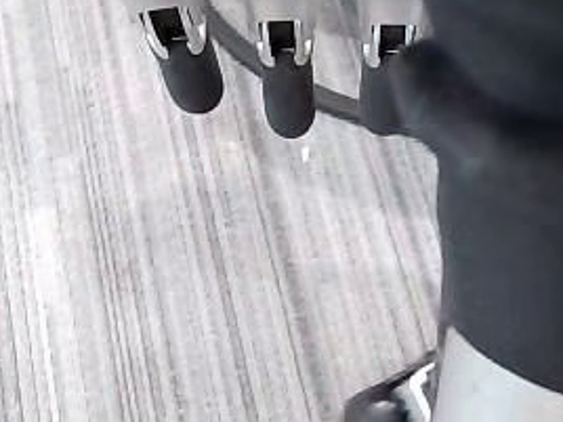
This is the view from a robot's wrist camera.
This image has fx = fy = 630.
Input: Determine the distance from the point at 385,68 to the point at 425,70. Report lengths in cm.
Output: 10.5 centimeters
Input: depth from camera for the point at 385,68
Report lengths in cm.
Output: 17.1 centimeters
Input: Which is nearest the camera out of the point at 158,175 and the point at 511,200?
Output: The point at 511,200
